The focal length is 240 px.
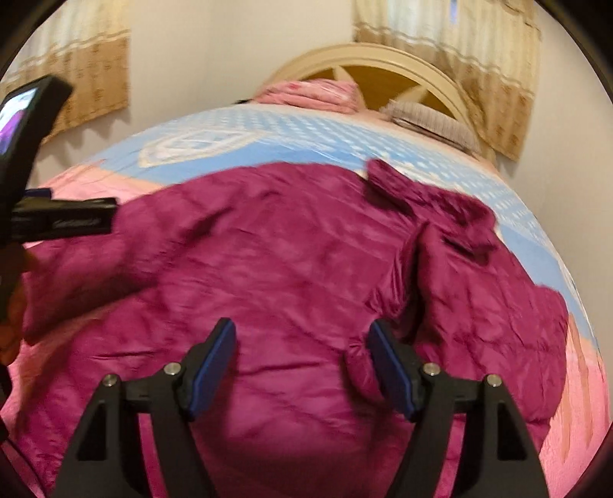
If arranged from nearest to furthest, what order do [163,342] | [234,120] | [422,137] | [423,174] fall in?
[163,342], [423,174], [234,120], [422,137]

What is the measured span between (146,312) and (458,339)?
243 mm

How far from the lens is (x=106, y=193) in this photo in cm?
30.7

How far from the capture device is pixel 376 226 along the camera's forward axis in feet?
0.839

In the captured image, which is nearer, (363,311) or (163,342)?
(163,342)

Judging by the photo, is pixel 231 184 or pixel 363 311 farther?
pixel 231 184

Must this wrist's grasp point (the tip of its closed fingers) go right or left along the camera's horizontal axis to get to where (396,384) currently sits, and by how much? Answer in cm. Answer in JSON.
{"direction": "right", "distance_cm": 3.4}

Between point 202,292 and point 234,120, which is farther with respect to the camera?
point 234,120

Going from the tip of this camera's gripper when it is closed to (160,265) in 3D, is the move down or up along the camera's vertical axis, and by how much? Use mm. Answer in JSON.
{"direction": "up", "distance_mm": 33}

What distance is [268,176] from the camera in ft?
0.905

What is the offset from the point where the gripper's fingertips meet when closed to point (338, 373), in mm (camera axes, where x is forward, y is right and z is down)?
(1, 22, 32)

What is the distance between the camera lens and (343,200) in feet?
0.912

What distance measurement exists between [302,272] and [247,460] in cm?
13.8

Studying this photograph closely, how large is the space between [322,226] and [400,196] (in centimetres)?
13.2

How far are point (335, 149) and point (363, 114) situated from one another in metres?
0.984

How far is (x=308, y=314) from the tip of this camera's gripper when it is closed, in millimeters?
29

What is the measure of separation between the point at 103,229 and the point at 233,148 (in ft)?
1.345

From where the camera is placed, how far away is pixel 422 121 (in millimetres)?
1033

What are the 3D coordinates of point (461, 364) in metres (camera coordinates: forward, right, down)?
(0.140, 0.127, 0.081)

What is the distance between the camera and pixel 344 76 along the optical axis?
126.5 cm

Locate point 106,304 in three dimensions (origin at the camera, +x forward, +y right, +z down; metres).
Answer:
(0.157, -0.175, 0.039)

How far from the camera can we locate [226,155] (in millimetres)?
429

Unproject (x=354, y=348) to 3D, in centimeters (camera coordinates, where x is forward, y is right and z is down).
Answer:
(14.1, 3.5, 5.6)

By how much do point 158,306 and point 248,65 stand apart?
2.167 metres

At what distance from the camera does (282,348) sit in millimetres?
137

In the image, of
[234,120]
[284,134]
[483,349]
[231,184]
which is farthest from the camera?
[234,120]

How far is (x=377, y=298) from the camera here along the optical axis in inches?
6.93
